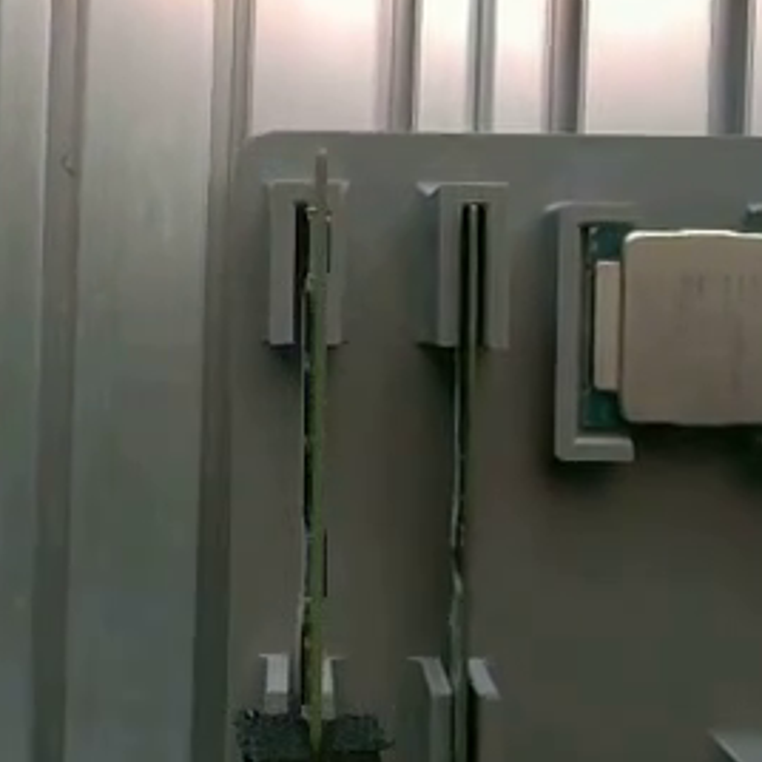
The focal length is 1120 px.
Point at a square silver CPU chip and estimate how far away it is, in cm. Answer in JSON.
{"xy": [698, 305], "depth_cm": 24.7}
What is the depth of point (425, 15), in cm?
27.0
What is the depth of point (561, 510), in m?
0.262
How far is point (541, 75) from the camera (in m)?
0.269
